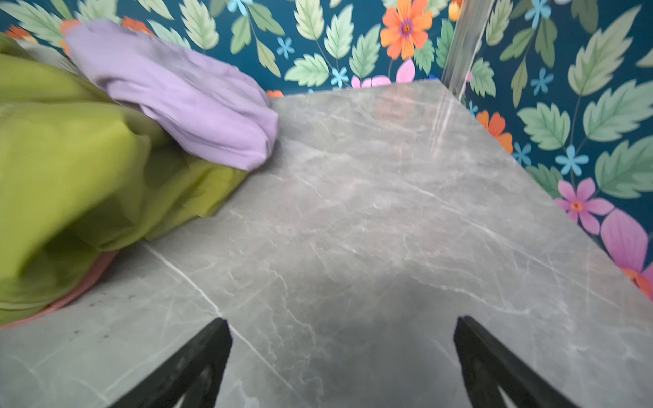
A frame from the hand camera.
Which way, left or right, should the robot turn its wrist to bring the pink cloth at pixel <100, 265> to the middle of the picture?
left
Someone sees this photo directly on a screen. Which half, right or left, should they look at to find the part of the lilac cloth at pixel <207, 102>?
left
